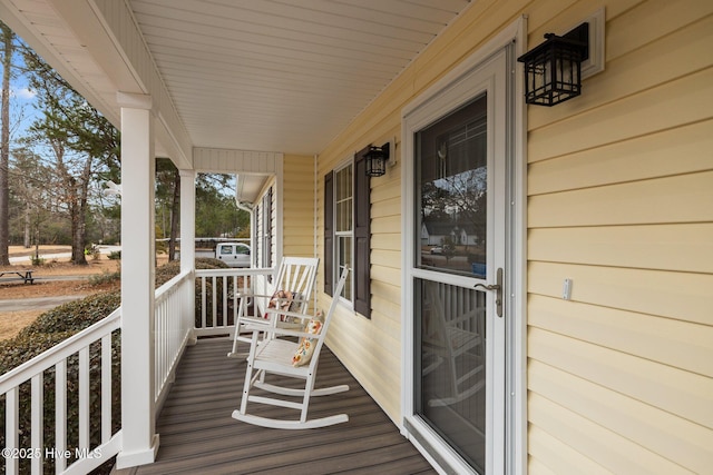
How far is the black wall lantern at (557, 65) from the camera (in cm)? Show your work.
Edge pixels: (552, 33), (552, 106)
Physical span ≈ 24.5 cm
Apparent span = 106 − 33 = 73 px
Focal length ≈ 370 px
Distance from the camera = focal length × physical span ÷ apparent span = 370 × 24.5 ÷ 73 = 124.2 cm
